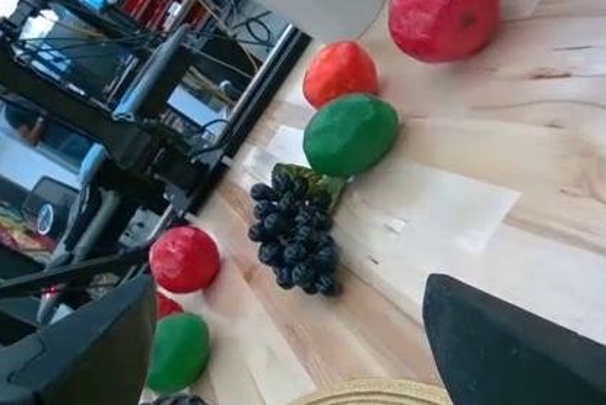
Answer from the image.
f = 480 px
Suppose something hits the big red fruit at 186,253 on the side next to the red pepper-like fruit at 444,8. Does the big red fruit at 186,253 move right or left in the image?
Left.
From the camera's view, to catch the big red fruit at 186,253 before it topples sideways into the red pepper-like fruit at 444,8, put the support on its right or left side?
Right.
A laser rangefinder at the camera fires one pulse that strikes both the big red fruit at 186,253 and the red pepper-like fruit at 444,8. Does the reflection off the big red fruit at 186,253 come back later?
Yes.
